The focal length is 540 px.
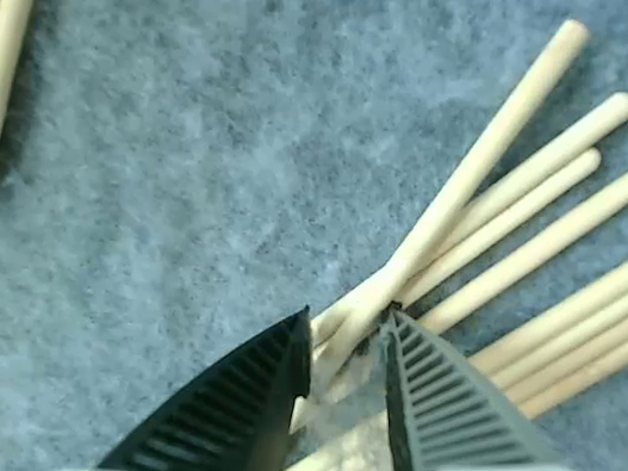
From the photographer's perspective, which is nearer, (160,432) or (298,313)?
(160,432)

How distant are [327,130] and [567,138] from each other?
4.9cm

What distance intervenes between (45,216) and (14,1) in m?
0.047

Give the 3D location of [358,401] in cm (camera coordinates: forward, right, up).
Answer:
(13.5, 1.1, -4.2)

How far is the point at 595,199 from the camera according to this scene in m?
0.112

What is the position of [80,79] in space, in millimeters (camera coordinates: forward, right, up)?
(120, -51, 34)

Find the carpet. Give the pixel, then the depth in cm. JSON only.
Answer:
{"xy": [192, 134], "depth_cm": 12.0}

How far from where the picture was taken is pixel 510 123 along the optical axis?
0.107 metres

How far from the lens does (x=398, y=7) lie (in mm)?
106

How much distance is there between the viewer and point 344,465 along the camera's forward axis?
138 mm

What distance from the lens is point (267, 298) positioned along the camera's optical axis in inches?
5.16

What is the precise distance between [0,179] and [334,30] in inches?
3.37

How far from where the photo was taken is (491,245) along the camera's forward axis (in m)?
0.118

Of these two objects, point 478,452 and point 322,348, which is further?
point 322,348

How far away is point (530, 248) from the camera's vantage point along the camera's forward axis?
0.117 m

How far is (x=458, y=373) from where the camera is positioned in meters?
0.101

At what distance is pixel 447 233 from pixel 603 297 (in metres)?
0.037
